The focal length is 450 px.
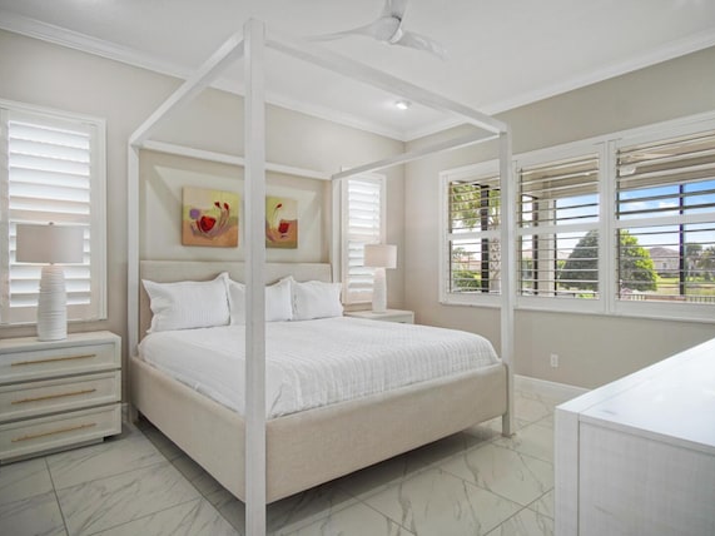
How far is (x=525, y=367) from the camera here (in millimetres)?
4201

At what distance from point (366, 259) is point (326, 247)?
1.48ft

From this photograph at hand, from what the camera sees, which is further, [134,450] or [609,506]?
[134,450]

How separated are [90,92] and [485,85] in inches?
126

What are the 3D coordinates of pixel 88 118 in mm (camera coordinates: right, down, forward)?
(-1930, -1075, 3311)

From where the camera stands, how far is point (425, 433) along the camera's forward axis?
100 inches

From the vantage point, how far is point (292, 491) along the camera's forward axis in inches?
78.7

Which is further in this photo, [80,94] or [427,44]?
[80,94]

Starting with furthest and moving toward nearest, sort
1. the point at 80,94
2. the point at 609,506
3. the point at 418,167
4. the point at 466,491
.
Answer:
the point at 418,167 > the point at 80,94 > the point at 466,491 > the point at 609,506

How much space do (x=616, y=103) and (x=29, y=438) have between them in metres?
4.74

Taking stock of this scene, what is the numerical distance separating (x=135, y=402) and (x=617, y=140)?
4200 mm

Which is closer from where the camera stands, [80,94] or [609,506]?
[609,506]

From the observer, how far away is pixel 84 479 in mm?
2511

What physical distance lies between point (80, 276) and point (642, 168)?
4.28 meters

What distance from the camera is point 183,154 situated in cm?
373

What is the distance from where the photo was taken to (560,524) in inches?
36.2

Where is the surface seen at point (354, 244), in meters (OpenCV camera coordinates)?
(-0.02, -0.25, 4.94)

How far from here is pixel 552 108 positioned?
4.02 m

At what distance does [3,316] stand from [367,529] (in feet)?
8.80

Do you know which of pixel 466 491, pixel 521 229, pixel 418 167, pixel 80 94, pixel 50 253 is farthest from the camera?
pixel 418 167

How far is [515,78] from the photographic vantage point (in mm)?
3863

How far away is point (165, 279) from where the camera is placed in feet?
11.9

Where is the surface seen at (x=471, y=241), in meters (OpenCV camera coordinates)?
(1.21, -0.29, 4.74)
